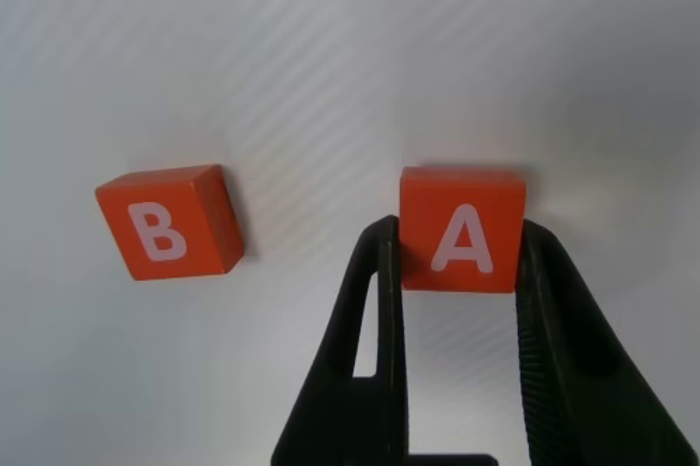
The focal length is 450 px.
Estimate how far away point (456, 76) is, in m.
0.118
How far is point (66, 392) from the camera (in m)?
0.175
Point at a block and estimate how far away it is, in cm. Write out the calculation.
Location: (166, 208)
Endpoints: (164, 170), (175, 276)
Apparent size = √((175 − 164)² + (276 − 170)²) = 107 px
Real size ≈ 3.1 cm
Distance = focal length × real size / apparent size = 450 × 3.1 / 107 = 13.0 cm
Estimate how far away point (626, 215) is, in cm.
13.2
